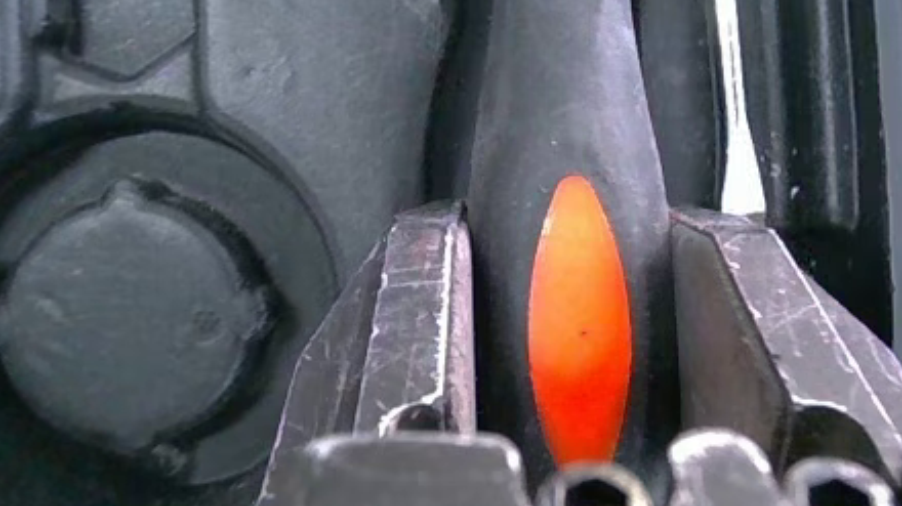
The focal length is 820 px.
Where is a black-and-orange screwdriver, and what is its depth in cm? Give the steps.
Pixel: (566, 228)
Edge pixels: (482, 102), (644, 93)
Apparent size = sqrt((644 - 482)^2 + (102 - 93)^2) = 162 px
Actual size: about 1.8 cm
Depth = focal length * actual size / apparent size = 820 * 1.8 / 162 = 9.1 cm
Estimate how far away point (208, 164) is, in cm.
10.5
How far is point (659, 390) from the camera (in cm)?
8.3
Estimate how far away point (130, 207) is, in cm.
9.8
